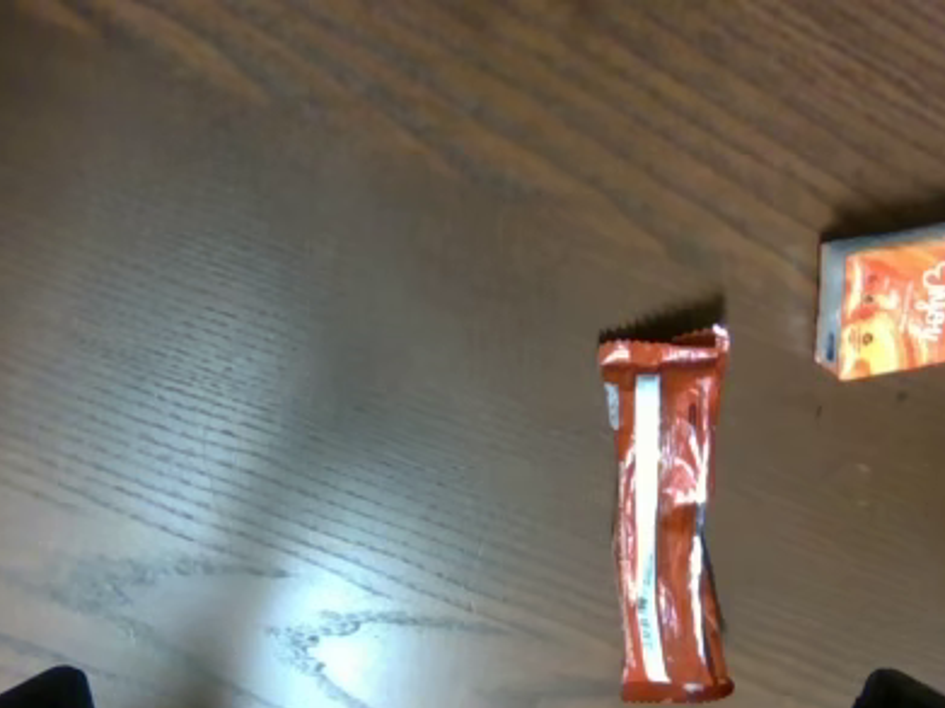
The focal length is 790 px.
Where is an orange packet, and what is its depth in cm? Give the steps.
Position in the image: (924, 286)
Edges: (911, 233), (934, 364)
Size in the image = √((934 − 911)² + (364 − 233)²) = 133 px
Actual size ≈ 5.2 cm
Distance = focal length × actual size ÷ size in the image = 790 × 5.2 ÷ 133 = 30.9 cm
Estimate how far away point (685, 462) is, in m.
0.33
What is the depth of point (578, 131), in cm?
29.5
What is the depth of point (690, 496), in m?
0.33
